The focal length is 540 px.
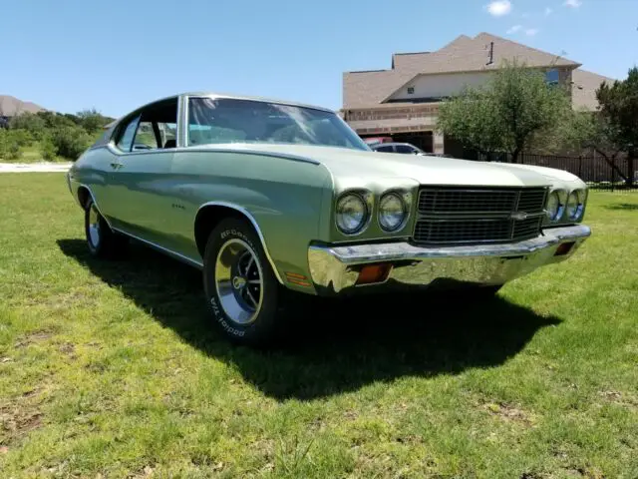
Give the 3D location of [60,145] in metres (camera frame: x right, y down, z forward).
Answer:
(-20.17, -7.35, 42.38)

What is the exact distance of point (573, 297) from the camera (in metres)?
4.51

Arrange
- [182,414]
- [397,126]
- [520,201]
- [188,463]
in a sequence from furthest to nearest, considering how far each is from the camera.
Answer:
[397,126] → [520,201] → [182,414] → [188,463]

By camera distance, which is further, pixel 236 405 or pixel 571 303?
pixel 571 303

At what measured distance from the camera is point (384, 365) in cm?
309

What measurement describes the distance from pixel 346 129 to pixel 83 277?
2.74m

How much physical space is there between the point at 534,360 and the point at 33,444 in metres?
2.65

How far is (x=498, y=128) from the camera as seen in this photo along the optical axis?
74.1ft

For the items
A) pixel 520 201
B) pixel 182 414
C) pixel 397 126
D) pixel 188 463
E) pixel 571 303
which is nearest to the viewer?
pixel 188 463

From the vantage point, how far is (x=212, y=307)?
138 inches

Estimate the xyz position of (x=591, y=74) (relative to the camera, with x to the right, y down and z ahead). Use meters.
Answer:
(17.51, -10.60, 34.91)

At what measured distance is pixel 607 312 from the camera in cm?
407

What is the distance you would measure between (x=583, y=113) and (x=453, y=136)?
255 inches

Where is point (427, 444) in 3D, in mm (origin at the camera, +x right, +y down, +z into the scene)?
(458, 867, 2299)

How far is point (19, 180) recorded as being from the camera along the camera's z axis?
794 inches

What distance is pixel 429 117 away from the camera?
104 feet

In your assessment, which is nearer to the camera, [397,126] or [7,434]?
[7,434]

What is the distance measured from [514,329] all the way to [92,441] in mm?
2751

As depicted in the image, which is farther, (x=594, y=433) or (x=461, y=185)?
(x=461, y=185)

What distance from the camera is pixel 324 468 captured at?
2107 millimetres

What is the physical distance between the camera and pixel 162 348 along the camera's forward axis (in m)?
3.33

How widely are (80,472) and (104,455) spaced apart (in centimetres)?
11

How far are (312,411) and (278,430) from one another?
23 cm
